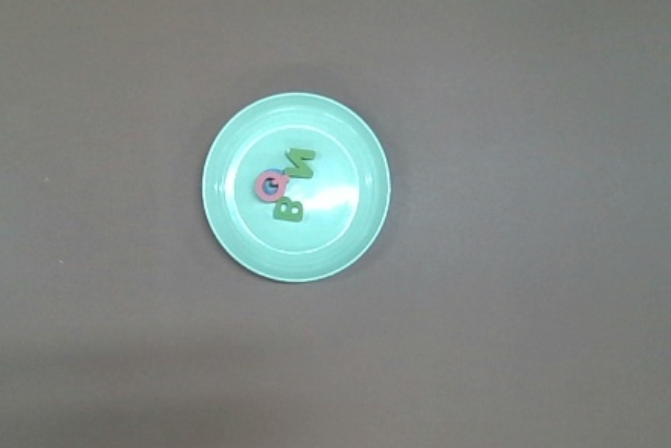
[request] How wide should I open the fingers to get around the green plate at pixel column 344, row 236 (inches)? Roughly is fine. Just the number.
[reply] 8
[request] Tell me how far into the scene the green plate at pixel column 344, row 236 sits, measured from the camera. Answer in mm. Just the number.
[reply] 636
